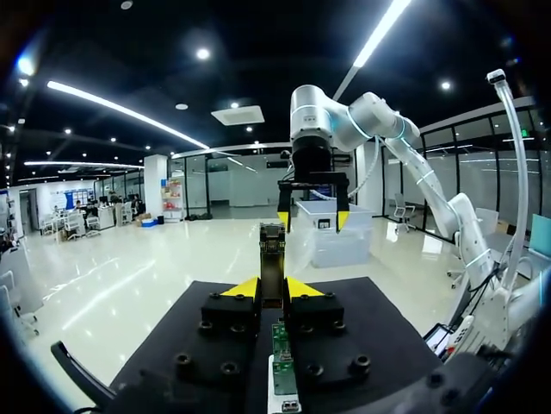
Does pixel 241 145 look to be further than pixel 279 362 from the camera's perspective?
Yes

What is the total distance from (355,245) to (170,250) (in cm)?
319.1

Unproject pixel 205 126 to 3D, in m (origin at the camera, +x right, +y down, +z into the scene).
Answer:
(-1.759, -2.045, 3.857)

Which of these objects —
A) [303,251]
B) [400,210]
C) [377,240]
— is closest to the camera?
[303,251]

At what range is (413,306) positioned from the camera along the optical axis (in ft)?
3.868

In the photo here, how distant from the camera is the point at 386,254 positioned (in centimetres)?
253.2

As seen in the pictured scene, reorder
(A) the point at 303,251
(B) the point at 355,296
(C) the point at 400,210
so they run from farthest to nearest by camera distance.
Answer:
(C) the point at 400,210, (A) the point at 303,251, (B) the point at 355,296

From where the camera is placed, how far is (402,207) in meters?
3.686

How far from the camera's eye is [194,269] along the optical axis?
91.02 inches

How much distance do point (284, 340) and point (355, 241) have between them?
2.253 m

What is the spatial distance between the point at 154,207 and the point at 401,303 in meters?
6.515

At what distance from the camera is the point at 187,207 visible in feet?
18.160

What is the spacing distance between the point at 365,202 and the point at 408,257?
10.044ft

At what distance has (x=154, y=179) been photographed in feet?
16.223

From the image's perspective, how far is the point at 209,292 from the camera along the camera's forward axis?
567 millimetres

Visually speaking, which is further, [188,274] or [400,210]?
[400,210]

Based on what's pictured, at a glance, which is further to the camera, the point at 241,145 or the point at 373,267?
the point at 241,145

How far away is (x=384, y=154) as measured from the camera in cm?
494.4

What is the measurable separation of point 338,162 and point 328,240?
401.5 cm

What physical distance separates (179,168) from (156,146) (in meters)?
1.247

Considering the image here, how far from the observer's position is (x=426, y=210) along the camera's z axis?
354.8cm

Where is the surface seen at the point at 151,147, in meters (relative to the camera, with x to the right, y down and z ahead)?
(-3.933, -1.935, 4.414)

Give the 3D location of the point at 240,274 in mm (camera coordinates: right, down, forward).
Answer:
(-474, 836, 2214)
